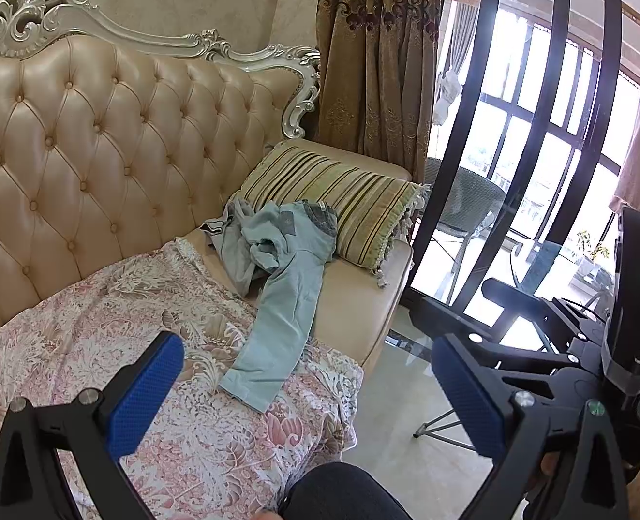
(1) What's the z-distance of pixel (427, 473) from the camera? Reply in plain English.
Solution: The depth at pixel (427, 473) is 73.6 cm.
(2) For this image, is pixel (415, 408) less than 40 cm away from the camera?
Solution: No.
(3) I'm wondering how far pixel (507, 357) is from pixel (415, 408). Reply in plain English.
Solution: From pixel (415, 408) to pixel (507, 357) it is 101.8 cm.
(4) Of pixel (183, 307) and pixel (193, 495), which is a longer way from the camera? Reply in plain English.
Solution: Of pixel (183, 307) and pixel (193, 495), the camera is farther from pixel (183, 307).
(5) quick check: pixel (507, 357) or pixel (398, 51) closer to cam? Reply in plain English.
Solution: Comparing pixel (507, 357) and pixel (398, 51), the smaller distance from the camera belongs to pixel (507, 357).
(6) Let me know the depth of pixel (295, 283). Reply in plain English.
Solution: Judging by eye, pixel (295, 283) is 57.6 cm from the camera.
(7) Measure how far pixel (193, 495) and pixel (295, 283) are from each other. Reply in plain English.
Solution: The vector from pixel (193, 495) to pixel (295, 283) has a length of 41.7 cm.
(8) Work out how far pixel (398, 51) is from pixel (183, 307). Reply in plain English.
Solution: The segment joining pixel (398, 51) and pixel (183, 307) has a length of 99.7 cm.
